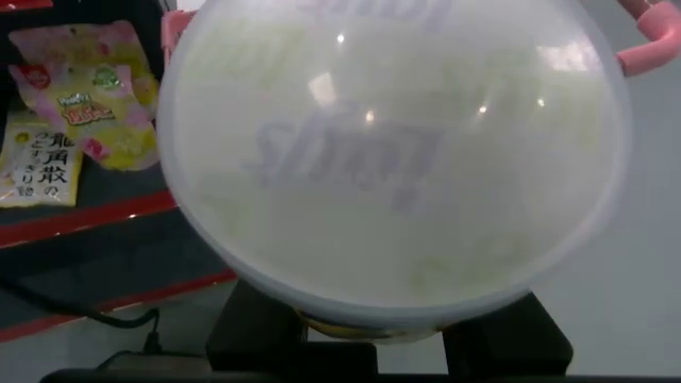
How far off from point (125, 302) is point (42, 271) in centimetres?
24.2

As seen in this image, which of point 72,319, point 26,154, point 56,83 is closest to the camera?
point 56,83

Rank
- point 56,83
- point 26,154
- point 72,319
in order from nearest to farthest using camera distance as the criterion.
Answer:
point 56,83 → point 26,154 → point 72,319

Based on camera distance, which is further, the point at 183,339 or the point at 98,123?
the point at 183,339

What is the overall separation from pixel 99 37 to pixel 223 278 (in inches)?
26.28

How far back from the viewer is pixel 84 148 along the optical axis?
602mm

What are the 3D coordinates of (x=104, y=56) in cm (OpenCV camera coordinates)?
(-39.3, -22.9, 58.3)

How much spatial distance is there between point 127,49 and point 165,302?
2.462 feet

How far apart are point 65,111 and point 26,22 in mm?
141

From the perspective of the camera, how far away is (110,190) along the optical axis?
643 millimetres

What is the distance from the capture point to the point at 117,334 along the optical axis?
998mm

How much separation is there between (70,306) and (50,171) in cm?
49.4

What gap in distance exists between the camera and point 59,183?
622 mm

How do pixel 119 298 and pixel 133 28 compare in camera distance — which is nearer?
pixel 133 28

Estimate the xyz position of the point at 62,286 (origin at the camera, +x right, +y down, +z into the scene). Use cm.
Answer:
(-75.0, 25.6, 94.4)

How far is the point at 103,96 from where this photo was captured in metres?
0.54

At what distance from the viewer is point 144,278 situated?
0.97m

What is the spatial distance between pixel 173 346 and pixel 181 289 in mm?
177

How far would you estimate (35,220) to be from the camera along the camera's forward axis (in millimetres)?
616

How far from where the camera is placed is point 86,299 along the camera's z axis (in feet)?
3.08

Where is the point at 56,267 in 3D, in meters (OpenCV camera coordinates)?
(-0.779, 0.208, 0.962)

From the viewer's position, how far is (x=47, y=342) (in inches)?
38.24

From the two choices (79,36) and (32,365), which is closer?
(79,36)
